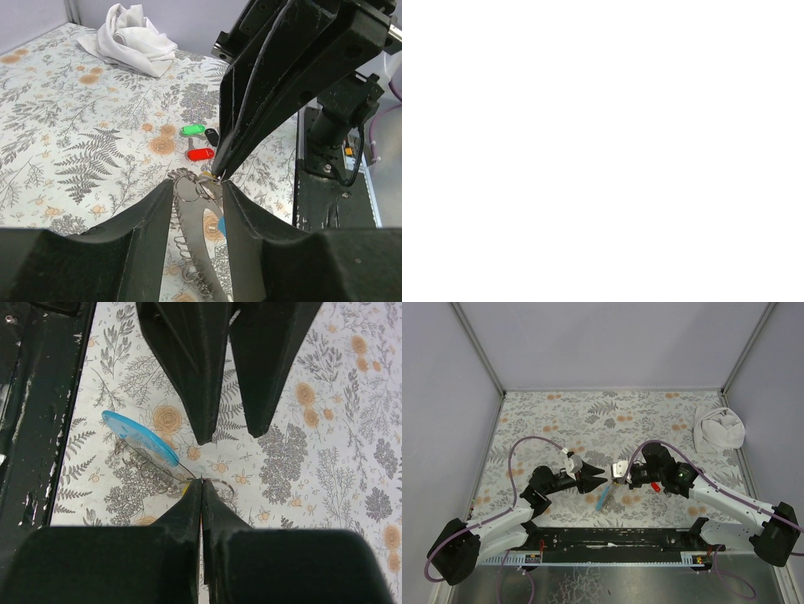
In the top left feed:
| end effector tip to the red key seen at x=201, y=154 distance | 269 millimetres |
